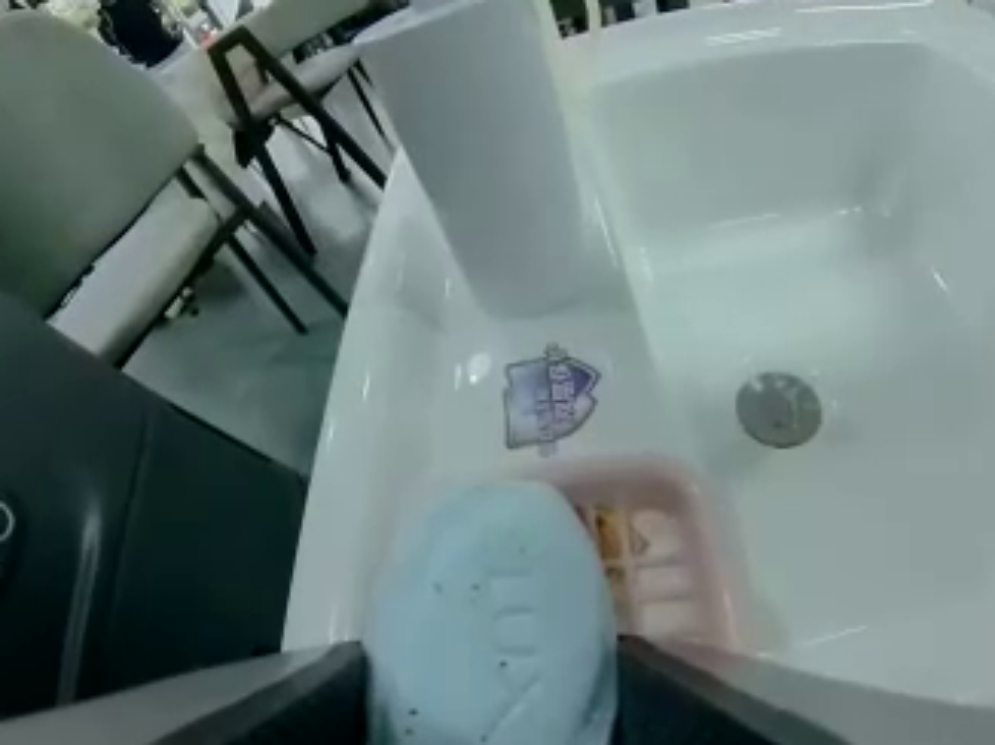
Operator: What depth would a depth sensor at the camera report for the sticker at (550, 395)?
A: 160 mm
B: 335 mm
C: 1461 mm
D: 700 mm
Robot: A
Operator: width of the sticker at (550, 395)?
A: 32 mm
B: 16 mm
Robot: A
